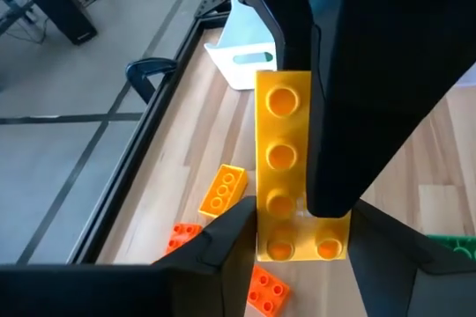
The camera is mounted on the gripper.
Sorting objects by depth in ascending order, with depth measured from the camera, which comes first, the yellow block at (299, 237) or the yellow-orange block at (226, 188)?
the yellow block
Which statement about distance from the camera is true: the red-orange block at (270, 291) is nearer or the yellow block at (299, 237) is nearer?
the yellow block is nearer
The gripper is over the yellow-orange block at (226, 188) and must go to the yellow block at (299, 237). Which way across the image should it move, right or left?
right
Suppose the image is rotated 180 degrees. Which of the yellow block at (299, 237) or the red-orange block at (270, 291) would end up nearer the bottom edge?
the yellow block
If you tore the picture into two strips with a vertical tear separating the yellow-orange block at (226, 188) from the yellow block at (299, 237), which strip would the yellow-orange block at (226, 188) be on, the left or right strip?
left
